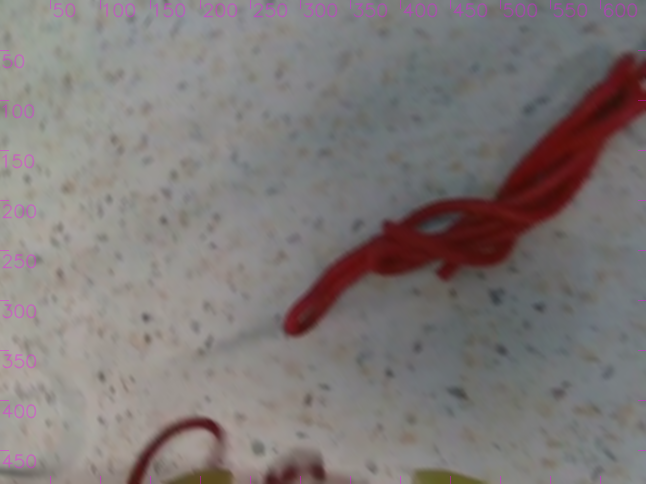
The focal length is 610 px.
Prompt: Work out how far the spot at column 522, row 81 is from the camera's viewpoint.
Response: about 132 millimeters

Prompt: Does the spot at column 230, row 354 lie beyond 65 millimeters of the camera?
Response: yes

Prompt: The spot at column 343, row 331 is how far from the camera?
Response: about 141 millimeters

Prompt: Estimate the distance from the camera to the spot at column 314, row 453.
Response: about 141 millimeters

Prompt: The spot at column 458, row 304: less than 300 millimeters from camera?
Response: yes

